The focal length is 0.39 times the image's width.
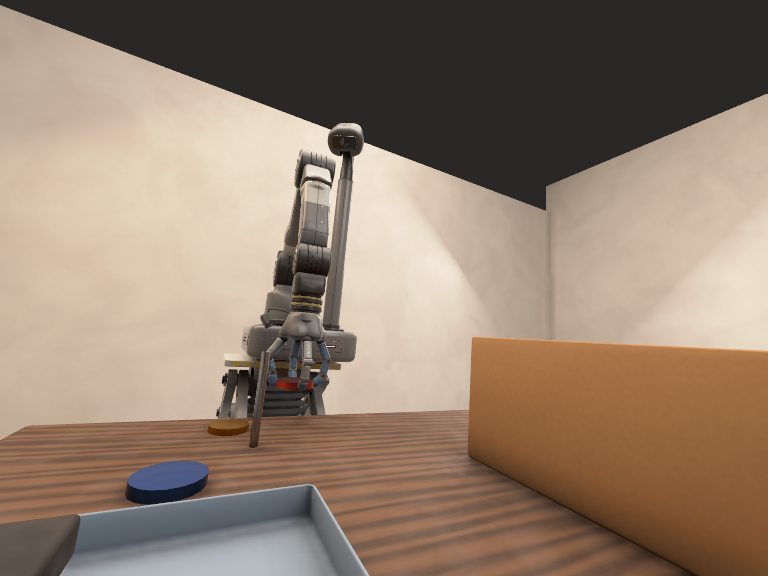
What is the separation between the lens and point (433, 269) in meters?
2.453

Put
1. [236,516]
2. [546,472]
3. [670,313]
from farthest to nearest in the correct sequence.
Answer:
[670,313], [546,472], [236,516]

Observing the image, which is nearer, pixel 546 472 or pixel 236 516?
pixel 236 516

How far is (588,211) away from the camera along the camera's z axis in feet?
9.341

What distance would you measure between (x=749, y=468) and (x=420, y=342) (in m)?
2.116

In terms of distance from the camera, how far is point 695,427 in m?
0.263

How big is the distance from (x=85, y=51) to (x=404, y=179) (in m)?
1.873

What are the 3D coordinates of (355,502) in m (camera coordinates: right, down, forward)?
(-0.029, 0.217, 0.324)

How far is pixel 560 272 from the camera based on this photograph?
3002 millimetres

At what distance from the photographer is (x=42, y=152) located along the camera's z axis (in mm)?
1486

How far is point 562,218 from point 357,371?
2.443 m

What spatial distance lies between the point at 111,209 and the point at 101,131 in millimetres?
397

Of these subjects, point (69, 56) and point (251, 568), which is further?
point (69, 56)

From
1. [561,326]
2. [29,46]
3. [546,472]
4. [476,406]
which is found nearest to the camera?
[546,472]

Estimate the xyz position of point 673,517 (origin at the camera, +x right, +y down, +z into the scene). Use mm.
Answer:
(241, 191, 267)

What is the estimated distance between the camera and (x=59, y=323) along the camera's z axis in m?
1.454

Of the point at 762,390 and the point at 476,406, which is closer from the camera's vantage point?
the point at 762,390

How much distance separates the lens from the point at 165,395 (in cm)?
160.7

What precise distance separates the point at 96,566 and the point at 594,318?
10.303ft

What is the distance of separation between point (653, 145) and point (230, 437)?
3322 millimetres

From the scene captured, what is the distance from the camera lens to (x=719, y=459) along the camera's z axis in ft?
0.813

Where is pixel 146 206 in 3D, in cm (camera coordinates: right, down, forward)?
(-122.6, -42.1, 165.0)

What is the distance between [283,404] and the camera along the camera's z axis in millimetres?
822
